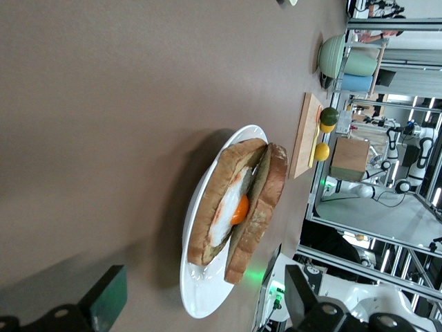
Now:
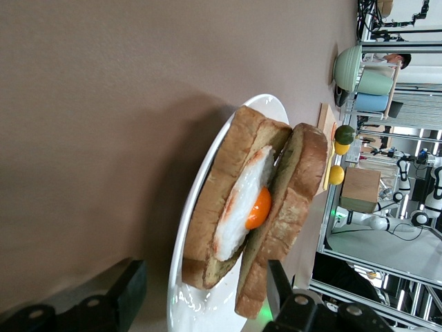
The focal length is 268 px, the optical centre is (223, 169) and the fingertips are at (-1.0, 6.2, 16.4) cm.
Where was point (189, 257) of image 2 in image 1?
[191, 245]
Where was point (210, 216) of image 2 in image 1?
[205, 220]
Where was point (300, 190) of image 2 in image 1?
[267, 201]
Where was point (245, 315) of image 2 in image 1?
[231, 282]
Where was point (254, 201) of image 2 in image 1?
[236, 207]
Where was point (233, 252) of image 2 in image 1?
[222, 240]
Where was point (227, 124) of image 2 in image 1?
[215, 161]
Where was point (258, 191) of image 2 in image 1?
[239, 200]
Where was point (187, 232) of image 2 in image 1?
[191, 233]
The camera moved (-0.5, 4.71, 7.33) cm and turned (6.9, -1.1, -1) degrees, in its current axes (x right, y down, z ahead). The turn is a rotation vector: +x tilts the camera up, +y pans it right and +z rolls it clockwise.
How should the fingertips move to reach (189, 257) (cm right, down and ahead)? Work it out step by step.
In image 1: (191, 245)
Lens distortion: small
Without the rotation = (191, 245) rotated by (-6.9, 1.1, 1) degrees = (193, 281)
Parallax in y = 281 − 257 = 24 px
Pixels from centre = 281 − 169 = 112 px
Depth = (focal length × move down − pixels from centre × move ahead) / parallax = (268 × 4.71 − 112 × 7.33) / 24 = (1262.28 − 820.96) / 24 = 441.32 / 24 = 18.4 cm
Right of the camera = (x − centre x) × depth / focal length = (189 − 223) × 18.4 / 268 = -2.3 cm
Down from the camera = (y − centre y) × depth / focal length = (257 − 169) × 18.4 / 268 = 6.0 cm
From the fingertips = (right, down, depth) − fingertips = (-2.3, 6.0, 18.4) − (-1.0, 6.2, 16.4) = (-1.3, -0.2, 2.0) cm
Would the fingertips close on that exact spot? no
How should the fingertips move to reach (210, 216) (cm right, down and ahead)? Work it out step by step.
In image 1: (205, 220)
Lens distortion: small
Without the rotation = (205, 220) rotated by (-6.9, 1.1, 1) degrees = (208, 254)
Parallax in y = 254 − 216 = 38 px
Pixels from centre = 254 − 169 = 85 px
Depth = (focal length × move down − pixels from centre × move ahead) / parallax = (268 × 4.71 − 85 × 7.33) / 38 = (1262.28 − 623.05) / 38 = 639.23 / 38 = 16.8 cm
Right of the camera = (x − centre x) × depth / focal length = (210 − 223) × 16.8 / 268 = -0.8 cm
Down from the camera = (y − centre y) × depth / focal length = (216 − 169) × 16.8 / 268 = 2.9 cm
From the fingertips = (right, down, depth) − fingertips = (-0.8, 2.9, 16.8) − (-1.0, 6.2, 16.4) = (0.2, -3.3, 0.4) cm
Would the fingertips close on that exact spot? no
